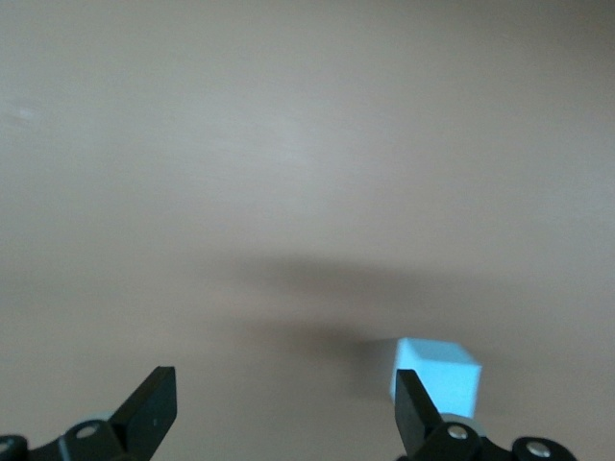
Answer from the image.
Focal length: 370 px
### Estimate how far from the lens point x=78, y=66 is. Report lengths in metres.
0.362

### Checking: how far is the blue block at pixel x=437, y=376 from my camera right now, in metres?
0.319

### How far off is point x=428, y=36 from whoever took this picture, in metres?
0.360

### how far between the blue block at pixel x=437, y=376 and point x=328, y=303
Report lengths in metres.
0.126

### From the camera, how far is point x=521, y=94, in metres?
0.366

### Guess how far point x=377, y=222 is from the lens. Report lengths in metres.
0.380

